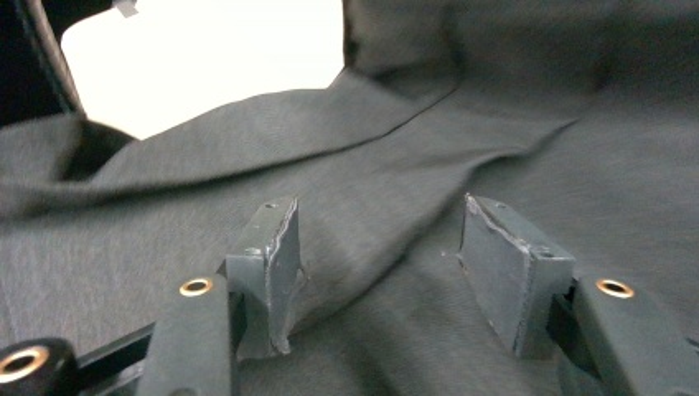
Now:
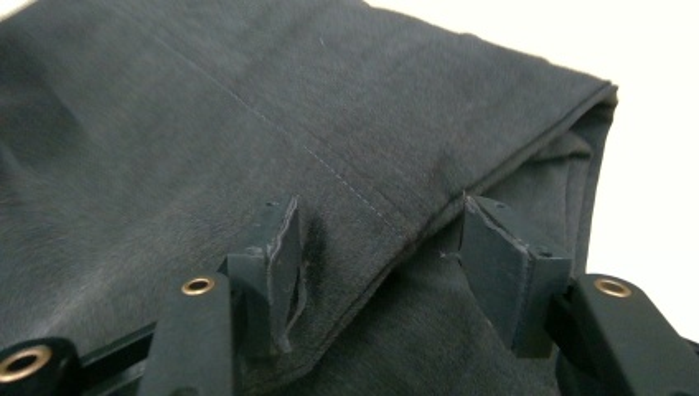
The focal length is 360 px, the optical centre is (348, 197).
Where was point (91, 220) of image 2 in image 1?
[320, 254]
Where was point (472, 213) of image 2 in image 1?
on the gripper
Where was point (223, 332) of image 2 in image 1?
on the gripper
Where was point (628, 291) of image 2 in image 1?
on the gripper
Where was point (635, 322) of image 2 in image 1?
on the gripper
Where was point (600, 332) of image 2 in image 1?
on the gripper
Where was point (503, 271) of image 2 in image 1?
on the gripper
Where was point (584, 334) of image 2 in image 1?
on the gripper
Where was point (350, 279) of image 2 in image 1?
moved
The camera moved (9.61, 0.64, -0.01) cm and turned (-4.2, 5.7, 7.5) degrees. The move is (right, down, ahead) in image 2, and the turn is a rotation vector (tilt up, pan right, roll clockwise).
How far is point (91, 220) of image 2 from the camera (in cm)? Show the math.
Same point in image 1: (320, 254)
Lens distortion: small
Corrected for the turn = (320, 254) rotated by (4.2, -5.7, -7.5) degrees = (290, 233)
Shift in x = 290 − 91 = 199 px
Pixels from centre = 290 − 348 = -58 px
Depth = (focal length × move right − pixels from centre × move ahead) / shift = (360 × 9.61 − (-58) × (-0.01)) / 199 = (3459.6 − 0.58) / 199 = 3459.02 / 199 = 17.4 cm
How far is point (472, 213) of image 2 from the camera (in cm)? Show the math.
Same point in image 1: it moves with the camera, so can't triangulate
Estimated depth ≈ 9.6 cm
